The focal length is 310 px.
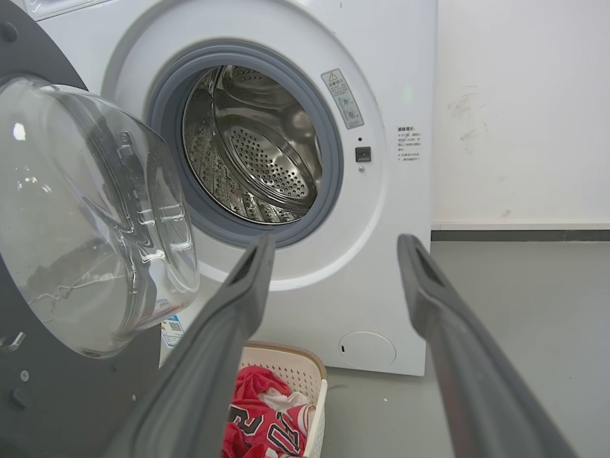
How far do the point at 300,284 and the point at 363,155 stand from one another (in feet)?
0.863

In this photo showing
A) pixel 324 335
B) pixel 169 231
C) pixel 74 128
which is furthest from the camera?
pixel 324 335

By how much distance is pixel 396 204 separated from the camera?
454mm

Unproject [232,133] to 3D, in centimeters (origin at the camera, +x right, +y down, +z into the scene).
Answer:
(-20.3, -26.8, 89.4)

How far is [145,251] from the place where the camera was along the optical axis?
1.105 ft

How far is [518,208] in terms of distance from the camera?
38.02 inches

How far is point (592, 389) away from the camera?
54.7 centimetres

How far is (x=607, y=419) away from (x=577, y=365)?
0.388ft

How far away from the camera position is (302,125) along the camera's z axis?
84.0 centimetres

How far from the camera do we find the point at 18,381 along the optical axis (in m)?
0.208

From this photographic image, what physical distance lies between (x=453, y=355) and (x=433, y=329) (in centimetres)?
1.1

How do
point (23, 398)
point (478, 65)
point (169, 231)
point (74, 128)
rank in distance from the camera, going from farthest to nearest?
point (478, 65) > point (169, 231) > point (74, 128) > point (23, 398)

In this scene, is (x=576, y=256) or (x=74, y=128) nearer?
(x=74, y=128)

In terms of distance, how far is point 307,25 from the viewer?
392 mm

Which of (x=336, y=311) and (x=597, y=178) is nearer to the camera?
(x=336, y=311)

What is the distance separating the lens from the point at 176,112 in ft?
1.845

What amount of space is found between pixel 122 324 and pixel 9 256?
0.122 m

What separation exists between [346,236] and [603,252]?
936 millimetres

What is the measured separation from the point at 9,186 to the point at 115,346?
17.4cm

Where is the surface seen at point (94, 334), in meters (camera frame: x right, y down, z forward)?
(-0.189, 0.095, 0.293)

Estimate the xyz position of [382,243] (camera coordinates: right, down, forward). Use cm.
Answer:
(12.2, 2.2, 49.2)

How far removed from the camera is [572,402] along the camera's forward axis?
1.754 ft
